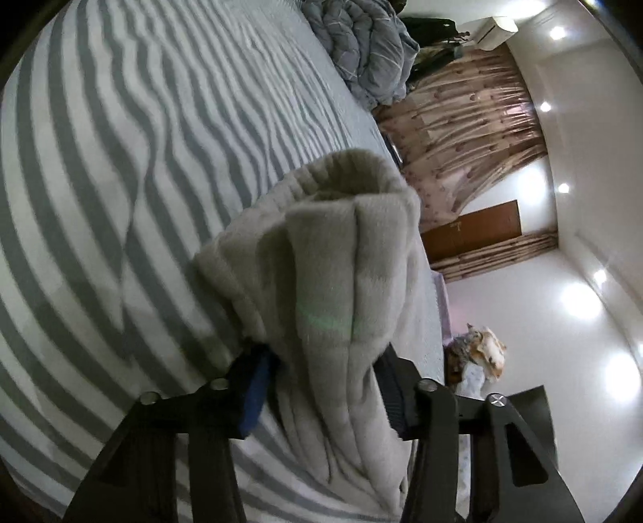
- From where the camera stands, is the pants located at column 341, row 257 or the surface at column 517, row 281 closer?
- the pants located at column 341, row 257
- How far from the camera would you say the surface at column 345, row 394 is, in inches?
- around 3.6 in
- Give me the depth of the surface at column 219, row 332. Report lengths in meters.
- around 0.093 m
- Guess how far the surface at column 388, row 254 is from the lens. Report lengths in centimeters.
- around 8.1 cm
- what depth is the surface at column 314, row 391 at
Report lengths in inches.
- around 3.8 in
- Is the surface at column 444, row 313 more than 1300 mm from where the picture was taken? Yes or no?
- yes
